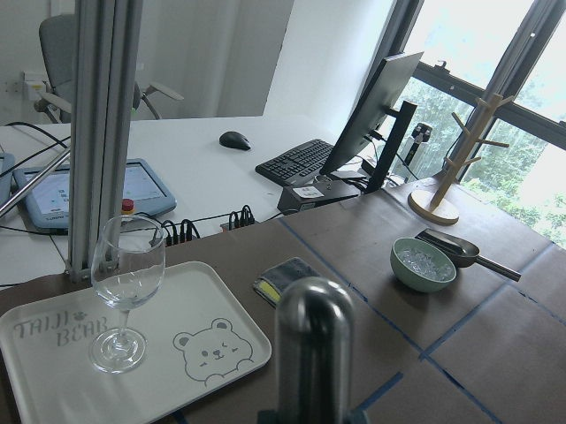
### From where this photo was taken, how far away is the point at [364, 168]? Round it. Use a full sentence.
The estimated depth of the point at [364, 168] from the camera is 150 centimetres.

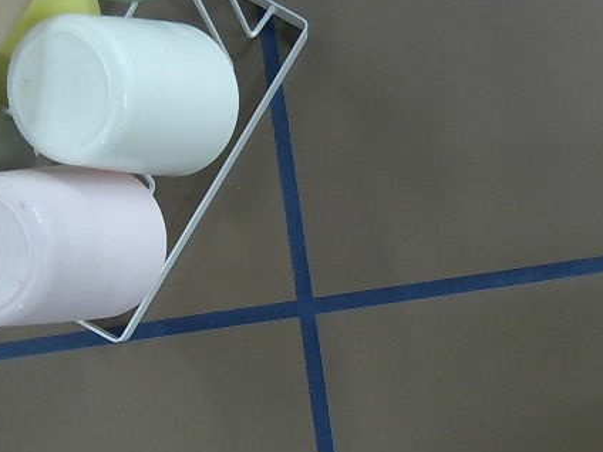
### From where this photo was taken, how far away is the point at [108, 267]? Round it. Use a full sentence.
The estimated depth of the point at [108, 267] from the camera is 28 centimetres.

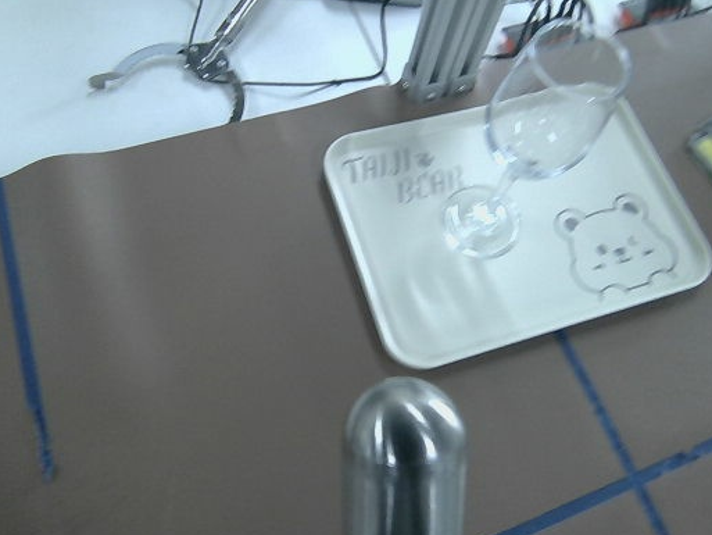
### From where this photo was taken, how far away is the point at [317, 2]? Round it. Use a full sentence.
The estimated depth of the point at [317, 2] from the camera is 79 centimetres.

